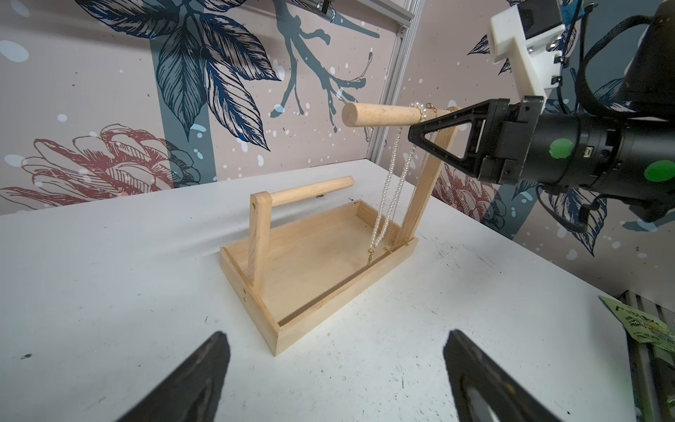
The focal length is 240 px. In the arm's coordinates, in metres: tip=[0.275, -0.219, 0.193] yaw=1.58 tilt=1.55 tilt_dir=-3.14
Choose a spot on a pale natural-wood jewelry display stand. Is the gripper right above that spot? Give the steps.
Pale natural-wood jewelry display stand: pixel (296, 271)
Where the gripper would land: below the picture
Offset right in the picture ≈ -0.028 m
Offset up in the picture ≈ 0.217 m
Picture right, in the arm's axes = (cos(yaw), sin(yaw)) = (cos(1.58), sin(1.58)) = (-0.009, 1.000)
Picture up, in the arm's axes = (-sin(yaw), cos(yaw)) = (-1.000, -0.009)
Move = offset right × picture right + offset up × picture up = -0.028 × (-0.009, 1.000) + 0.217 × (-1.000, -0.009) = (-0.217, -0.030) m
Goal = tip + move = (0.275, -0.219) + (-0.217, -0.030) = (0.058, -0.249) m
Length of the move = √((-0.217)² + (-0.030)²) = 0.219 m
Lined up (within 0.02 m)? 0.219 ≥ 0.02, so no
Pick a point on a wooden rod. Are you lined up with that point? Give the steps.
Wooden rod: pixel (291, 195)
Where the gripper would land: below the picture
Offset right in the picture ≈ -0.041 m
Offset up in the picture ≈ 0.172 m
Picture right, in the arm's axes = (cos(yaw), sin(yaw)) = (cos(1.58), sin(1.58)) = (-0.009, 1.000)
Picture up, in the arm's axes = (-sin(yaw), cos(yaw)) = (-1.000, -0.009)
Move = offset right × picture right + offset up × picture up = -0.041 × (-0.009, 1.000) + 0.172 × (-1.000, -0.009) = (-0.172, -0.043) m
Goal = tip + move = (0.275, -0.219) + (-0.172, -0.043) = (0.103, -0.262) m
Length of the move = √((-0.172)² + (-0.043)²) = 0.177 m
Lined up (within 0.02 m)? 0.177 ≥ 0.02, so no
